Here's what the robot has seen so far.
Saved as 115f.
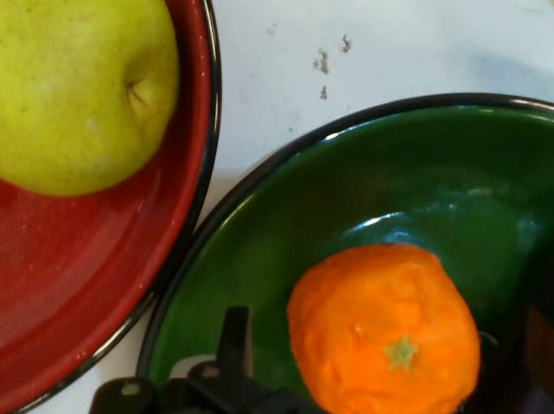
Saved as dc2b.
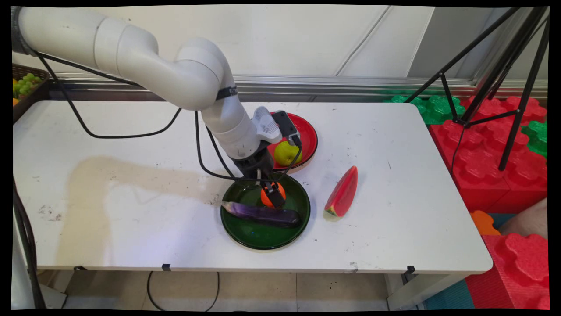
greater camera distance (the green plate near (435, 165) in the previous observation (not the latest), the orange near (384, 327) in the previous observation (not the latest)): green plate
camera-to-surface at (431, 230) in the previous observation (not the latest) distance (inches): 9.2
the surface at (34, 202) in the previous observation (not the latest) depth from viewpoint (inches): 9.3
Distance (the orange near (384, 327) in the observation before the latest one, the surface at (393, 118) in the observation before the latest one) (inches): 2.7
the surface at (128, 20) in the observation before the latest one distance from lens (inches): 7.2
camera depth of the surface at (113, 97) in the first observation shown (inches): 7.2
